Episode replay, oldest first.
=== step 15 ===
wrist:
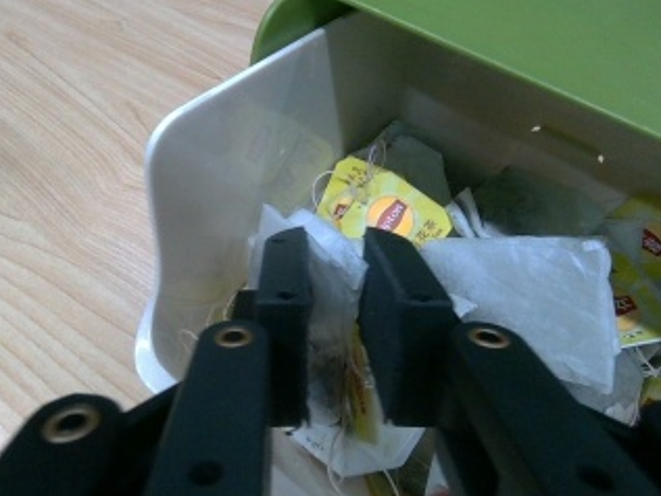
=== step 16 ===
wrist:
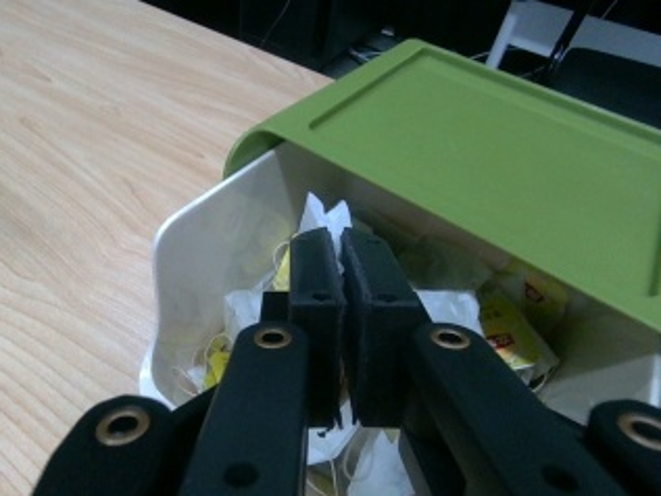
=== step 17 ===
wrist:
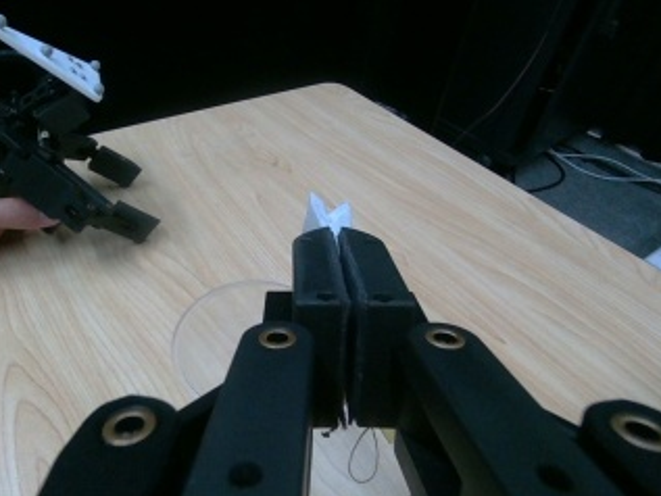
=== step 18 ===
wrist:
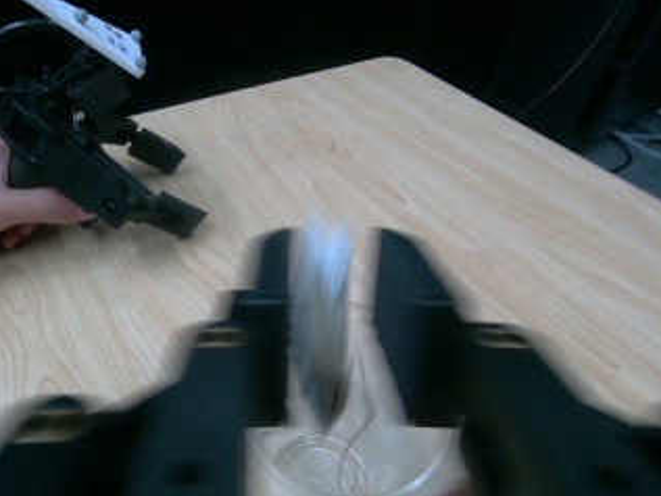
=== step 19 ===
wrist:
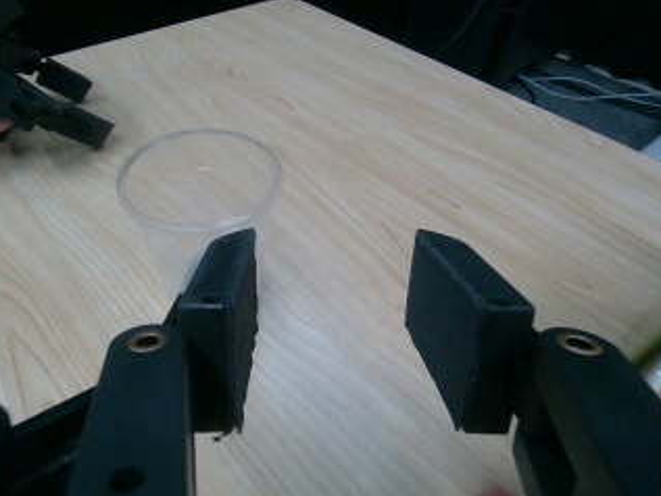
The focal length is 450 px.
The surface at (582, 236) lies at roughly 33 cm from the camera.
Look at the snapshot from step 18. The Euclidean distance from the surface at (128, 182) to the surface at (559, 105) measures 145 cm.
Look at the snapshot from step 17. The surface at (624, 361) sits 34 cm from the camera.
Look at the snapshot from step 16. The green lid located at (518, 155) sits 18 cm from the camera.
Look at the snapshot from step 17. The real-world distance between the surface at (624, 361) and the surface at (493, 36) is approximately 125 cm.
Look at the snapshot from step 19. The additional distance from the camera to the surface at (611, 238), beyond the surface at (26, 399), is 13 cm.
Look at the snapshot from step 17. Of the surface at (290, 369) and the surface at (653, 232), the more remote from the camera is the surface at (653, 232).
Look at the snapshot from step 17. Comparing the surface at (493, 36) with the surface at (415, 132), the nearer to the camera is the surface at (415, 132).
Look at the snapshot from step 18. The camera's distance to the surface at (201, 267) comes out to 30 cm.
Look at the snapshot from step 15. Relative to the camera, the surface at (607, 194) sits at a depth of 17 cm.
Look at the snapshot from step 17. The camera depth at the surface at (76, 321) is 29 cm.
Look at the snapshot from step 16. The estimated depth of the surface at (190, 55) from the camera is 46 cm.
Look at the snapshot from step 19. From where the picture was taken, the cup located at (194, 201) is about 23 cm away.
